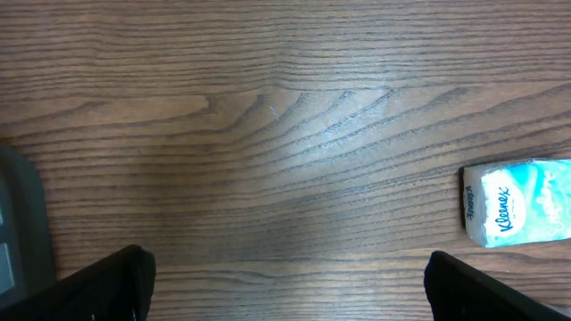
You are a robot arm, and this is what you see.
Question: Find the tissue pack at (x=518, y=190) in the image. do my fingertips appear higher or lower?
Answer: The fingertips are lower in the image.

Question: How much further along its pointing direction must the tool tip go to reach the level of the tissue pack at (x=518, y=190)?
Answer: 8.7 centimeters along the approach axis.

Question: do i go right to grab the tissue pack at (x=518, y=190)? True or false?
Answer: true

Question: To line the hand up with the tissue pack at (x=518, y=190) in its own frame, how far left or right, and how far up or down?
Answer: It's 15.0 centimeters right and 2.6 centimeters down in the gripper's frame.

